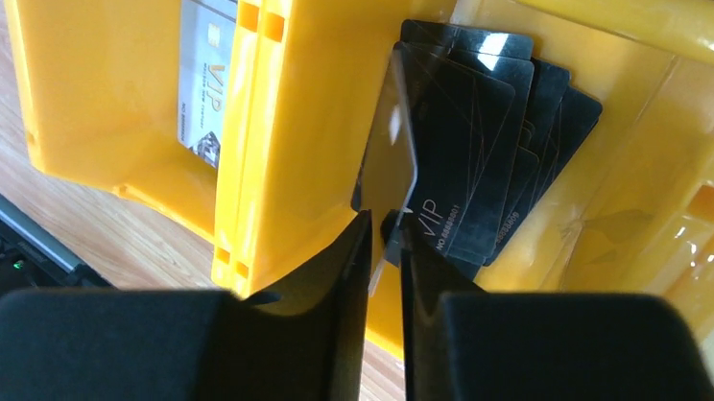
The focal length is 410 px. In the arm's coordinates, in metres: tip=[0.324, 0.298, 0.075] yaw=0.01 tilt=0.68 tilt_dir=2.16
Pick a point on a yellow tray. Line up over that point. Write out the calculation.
Yellow tray: at (668, 213)
Where the gripper would land: (423, 189)
Offset right in the picture ≈ 0.080 m
Offset up in the picture ≈ 0.027 m (measured in the arm's xy plane; from this camera angle, the point appears below the landing spot)
Picture right, in the arm's axes = (cos(yaw), sin(yaw)) = (cos(0.01), sin(0.01)) = (1.000, 0.010)
Picture up, in the arm's axes = (-sin(yaw), cos(yaw)) = (-0.010, 1.000)
Move = offset right × picture right + offset up × picture up = 0.080 × (1.000, 0.010) + 0.027 × (-0.010, 1.000) = (0.080, 0.028) m
Target = tip + move = (0.324, 0.298) + (0.080, 0.028) = (0.404, 0.326) m
Distance to move = √(0.080² + 0.028²) = 0.085 m
Already lined up (within 0.02 m)? 0.085 ≥ 0.02, so no
